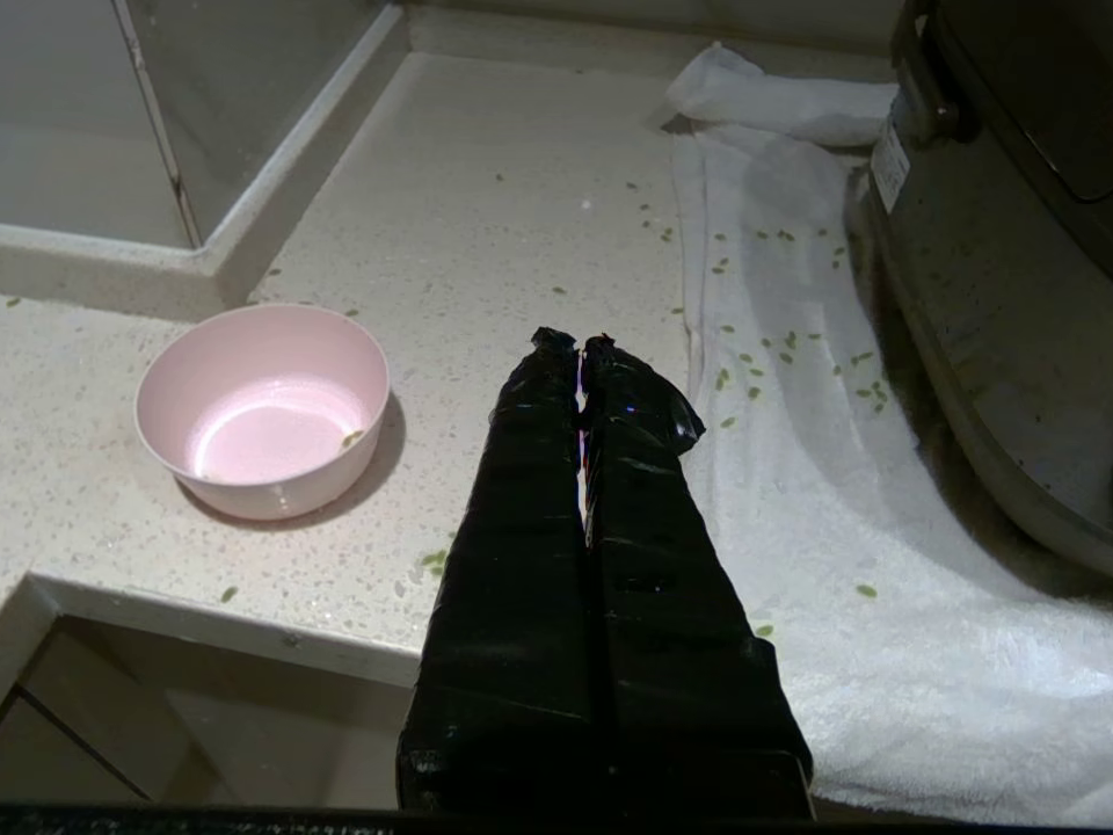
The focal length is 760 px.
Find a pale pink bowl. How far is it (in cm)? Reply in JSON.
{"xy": [262, 396], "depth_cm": 41.7}
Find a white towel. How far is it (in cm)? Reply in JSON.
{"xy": [1015, 688], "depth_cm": 32.9}
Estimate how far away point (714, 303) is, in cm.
48.8
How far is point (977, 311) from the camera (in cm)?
34.4
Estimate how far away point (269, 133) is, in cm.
49.9
